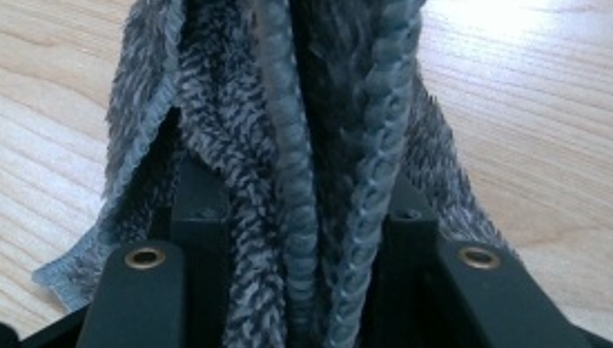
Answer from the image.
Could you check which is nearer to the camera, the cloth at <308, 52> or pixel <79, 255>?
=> Closer: the cloth at <308, 52>
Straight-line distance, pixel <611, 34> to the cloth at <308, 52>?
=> Roughly 165 millimetres.
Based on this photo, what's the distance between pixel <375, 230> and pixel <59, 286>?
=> My estimate is 85 millimetres.
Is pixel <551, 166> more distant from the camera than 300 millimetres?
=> No
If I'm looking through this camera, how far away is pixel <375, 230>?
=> 72 millimetres or so.
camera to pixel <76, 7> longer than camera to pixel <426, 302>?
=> Yes
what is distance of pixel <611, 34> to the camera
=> Close to 192 millimetres.
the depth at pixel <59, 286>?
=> Close to 114 millimetres.
